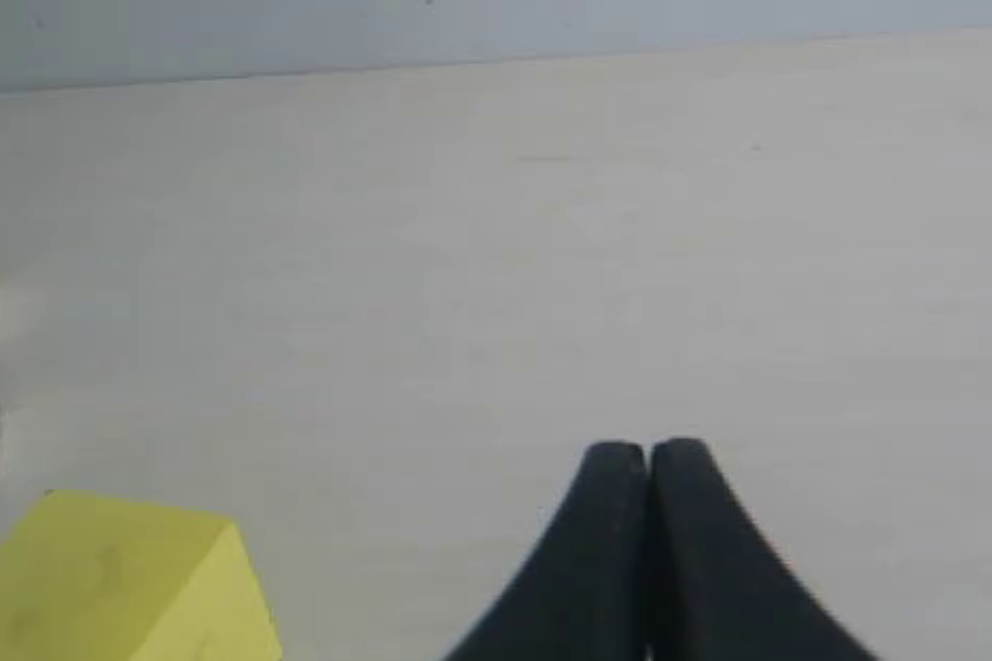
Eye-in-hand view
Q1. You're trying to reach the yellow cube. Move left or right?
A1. The answer is left.

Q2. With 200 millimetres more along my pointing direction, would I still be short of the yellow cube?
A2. No.

